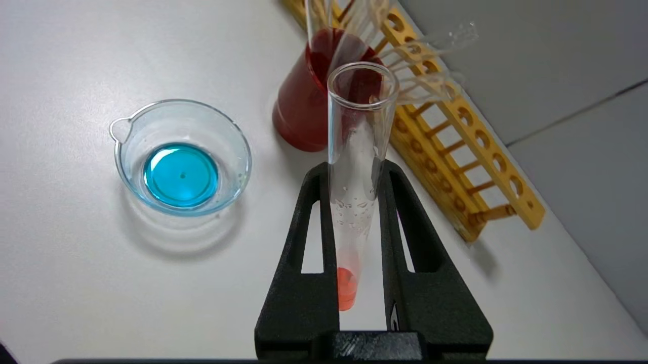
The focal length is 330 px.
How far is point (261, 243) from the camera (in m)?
0.272
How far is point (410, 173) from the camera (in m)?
0.391
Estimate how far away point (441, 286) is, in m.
0.089
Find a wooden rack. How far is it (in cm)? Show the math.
Position in the image: (415, 140)
Edges: (430, 195), (497, 144)
Apparent size = √((497 - 430)² + (195 - 144)²) = 84 px
Physical size ≈ 9.1 cm
Distance from the camera = focal length × physical size / apparent size = 330 × 9.1 / 84 = 35.8 cm
